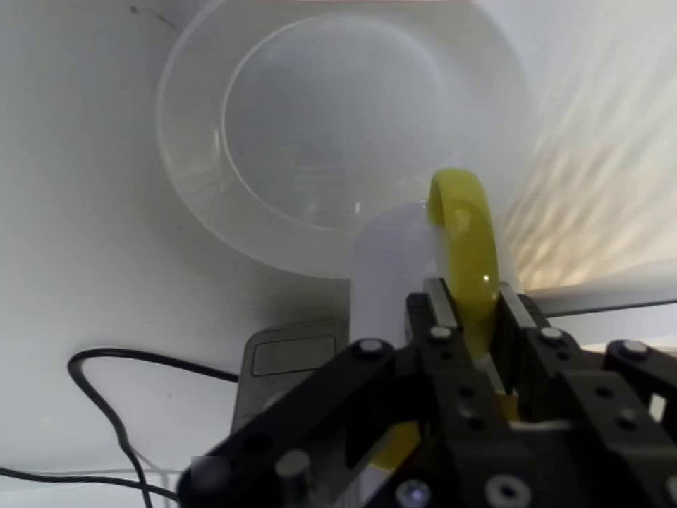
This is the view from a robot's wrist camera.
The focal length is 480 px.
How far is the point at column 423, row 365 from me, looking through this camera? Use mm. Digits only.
110
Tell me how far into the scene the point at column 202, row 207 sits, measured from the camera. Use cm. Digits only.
28.4
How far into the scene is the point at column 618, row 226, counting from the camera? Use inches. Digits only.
12.2
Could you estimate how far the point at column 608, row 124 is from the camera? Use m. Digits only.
0.255
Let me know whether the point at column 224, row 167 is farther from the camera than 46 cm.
no
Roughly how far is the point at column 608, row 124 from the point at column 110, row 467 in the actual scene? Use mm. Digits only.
634
